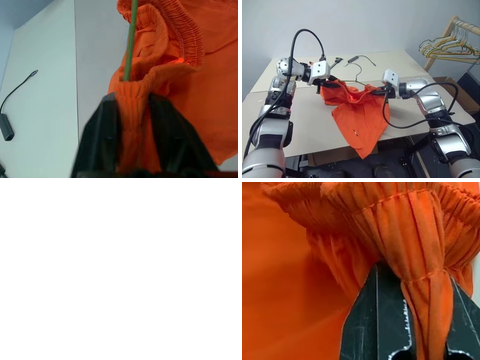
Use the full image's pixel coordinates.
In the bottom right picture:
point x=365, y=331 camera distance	6 cm
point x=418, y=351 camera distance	6 cm
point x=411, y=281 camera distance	7 cm
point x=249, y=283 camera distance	22 cm
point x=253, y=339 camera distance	21 cm
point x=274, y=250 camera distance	24 cm
